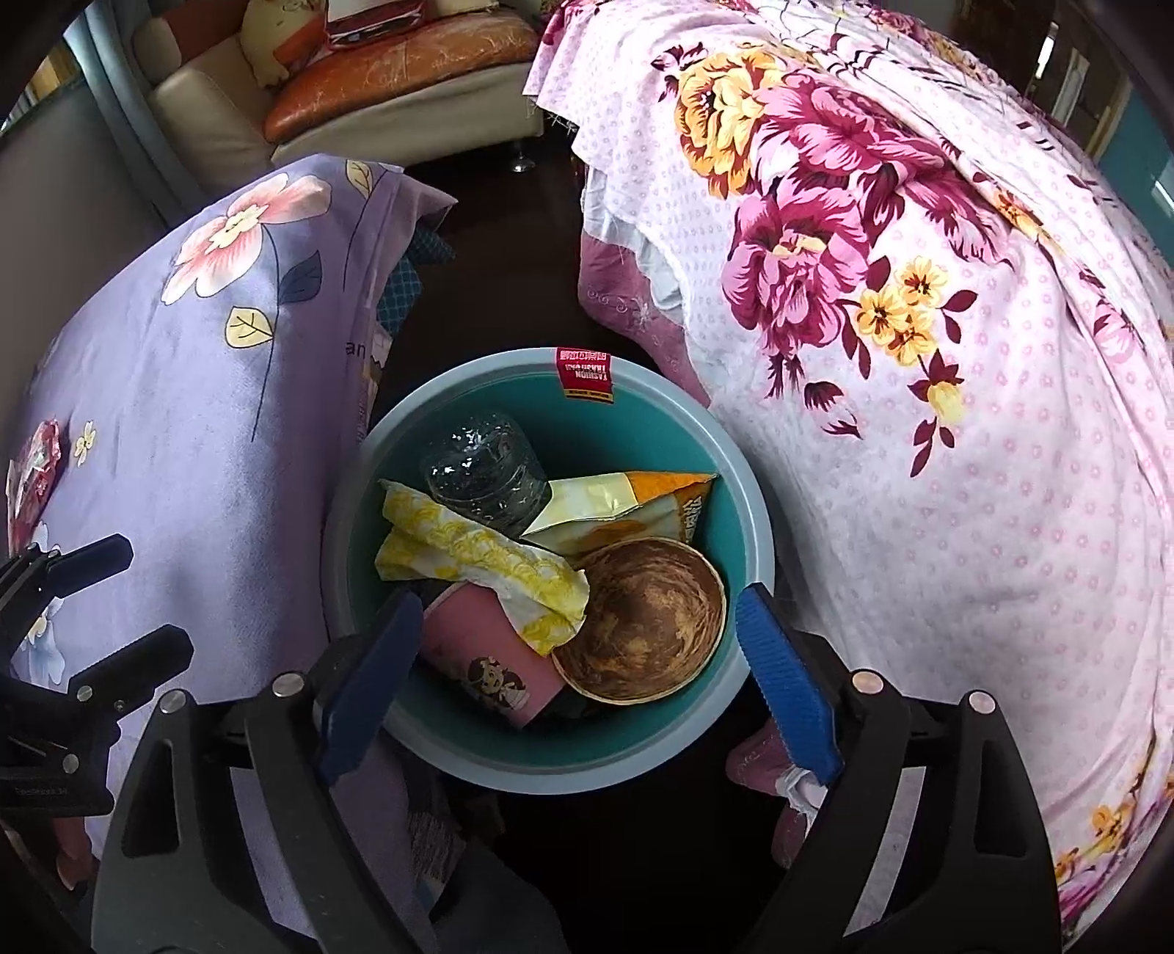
From the camera's viewpoint, the farther of the teal bin at 741,514 and the brown-stained paper bowl at 640,619 is the brown-stained paper bowl.
From the viewpoint of this photo, the red label at 584,375 is 253 mm away.
In reality, the red label at 584,375 is 31 mm wide.
Comparing how far the yellow patterned wrapper at 475,561 and the pink floral bed at 953,367 are from the camera, the nearer is the pink floral bed.
The distance separating the yellow patterned wrapper at 475,561 and the teal bin at 741,514 is roughly 144 mm.
From the brown-stained paper bowl at 640,619 to the yellow snack bag at 623,506 it is 79 mm.
